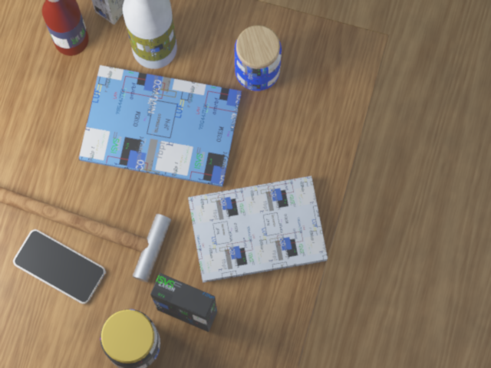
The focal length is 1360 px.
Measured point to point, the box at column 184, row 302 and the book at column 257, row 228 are 24 centimetres apart.
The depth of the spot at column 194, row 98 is 228 centimetres.
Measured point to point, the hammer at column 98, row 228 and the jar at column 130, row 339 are 22 centimetres apart.
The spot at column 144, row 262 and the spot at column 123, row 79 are 32 centimetres apart.
